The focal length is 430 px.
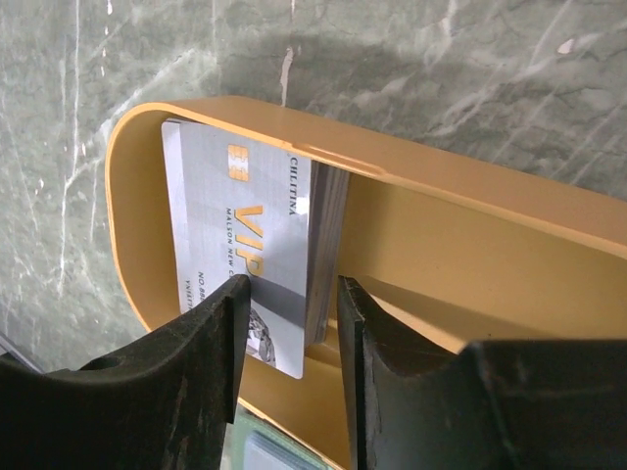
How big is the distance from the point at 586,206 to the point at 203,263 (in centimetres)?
12.4

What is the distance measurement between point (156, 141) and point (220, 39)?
0.153ft

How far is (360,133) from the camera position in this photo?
12.4cm

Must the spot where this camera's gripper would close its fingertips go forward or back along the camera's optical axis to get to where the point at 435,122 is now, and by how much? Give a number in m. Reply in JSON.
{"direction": "back", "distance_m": 0.021}

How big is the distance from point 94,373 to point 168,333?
2.8 cm

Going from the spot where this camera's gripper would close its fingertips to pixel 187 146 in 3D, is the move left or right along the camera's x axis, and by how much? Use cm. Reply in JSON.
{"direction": "left", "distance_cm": 3.6}

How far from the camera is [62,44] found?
0.713ft

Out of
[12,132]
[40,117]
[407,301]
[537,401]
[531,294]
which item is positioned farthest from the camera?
[12,132]

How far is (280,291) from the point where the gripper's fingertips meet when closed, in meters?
0.008

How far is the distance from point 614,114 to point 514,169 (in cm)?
2.6

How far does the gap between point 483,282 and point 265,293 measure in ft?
0.23

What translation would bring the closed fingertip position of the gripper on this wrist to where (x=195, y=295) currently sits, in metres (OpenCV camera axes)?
(-0.041, 0.006, 0.022)

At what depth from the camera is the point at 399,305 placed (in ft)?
0.49

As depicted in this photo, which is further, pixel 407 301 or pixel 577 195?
pixel 407 301

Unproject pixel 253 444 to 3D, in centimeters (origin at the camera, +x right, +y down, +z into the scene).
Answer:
(-3.1, 10.8, 21.9)

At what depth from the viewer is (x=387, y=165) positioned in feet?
0.32

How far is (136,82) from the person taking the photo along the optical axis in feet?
0.64

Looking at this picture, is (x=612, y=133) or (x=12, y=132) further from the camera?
(x=12, y=132)

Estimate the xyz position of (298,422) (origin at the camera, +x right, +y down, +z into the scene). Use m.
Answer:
(-0.005, 0.066, 0.149)

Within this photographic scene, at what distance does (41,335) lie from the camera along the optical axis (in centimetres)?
37.5

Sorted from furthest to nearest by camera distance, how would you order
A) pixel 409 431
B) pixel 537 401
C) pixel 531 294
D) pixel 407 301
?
1. pixel 407 301
2. pixel 531 294
3. pixel 409 431
4. pixel 537 401

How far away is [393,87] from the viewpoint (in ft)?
0.43

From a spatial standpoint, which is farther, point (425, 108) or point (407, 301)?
point (407, 301)

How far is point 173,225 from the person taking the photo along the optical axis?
0.543ft

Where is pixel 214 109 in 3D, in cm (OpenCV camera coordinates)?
(-3.0, -3.8, 12.7)

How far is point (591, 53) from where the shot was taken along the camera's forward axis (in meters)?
0.10

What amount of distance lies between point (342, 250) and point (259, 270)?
32mm
